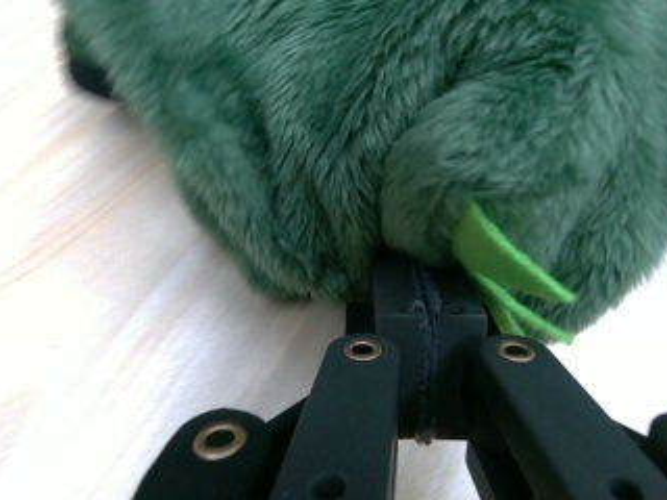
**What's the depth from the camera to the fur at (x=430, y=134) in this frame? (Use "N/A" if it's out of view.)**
8.6 centimetres, roughly.

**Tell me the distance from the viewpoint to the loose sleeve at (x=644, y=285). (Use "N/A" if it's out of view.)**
N/A

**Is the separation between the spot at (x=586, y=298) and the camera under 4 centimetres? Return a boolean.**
false

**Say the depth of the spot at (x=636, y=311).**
Depth: 12.1 centimetres.

